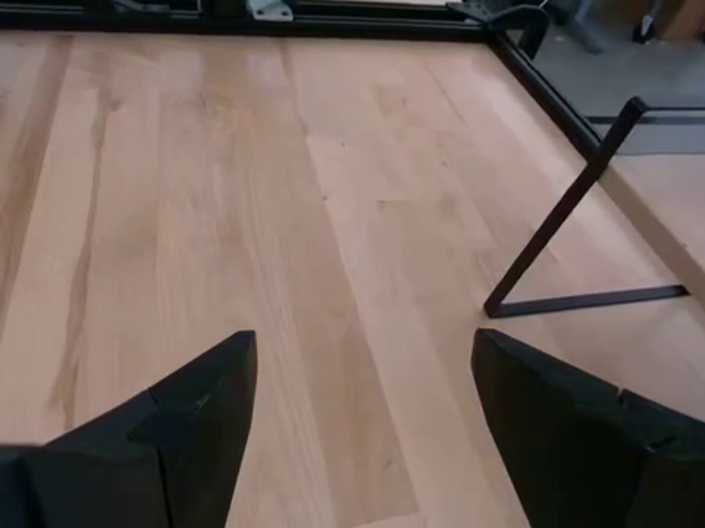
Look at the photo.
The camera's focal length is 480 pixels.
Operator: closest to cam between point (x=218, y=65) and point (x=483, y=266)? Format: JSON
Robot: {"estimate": "point (x=483, y=266)"}
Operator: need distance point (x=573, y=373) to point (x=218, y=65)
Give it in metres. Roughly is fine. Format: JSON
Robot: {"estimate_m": 0.54}
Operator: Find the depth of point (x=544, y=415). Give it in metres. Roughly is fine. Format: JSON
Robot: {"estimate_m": 0.08}
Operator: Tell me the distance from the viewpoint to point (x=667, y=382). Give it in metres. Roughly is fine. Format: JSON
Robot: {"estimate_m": 0.36}
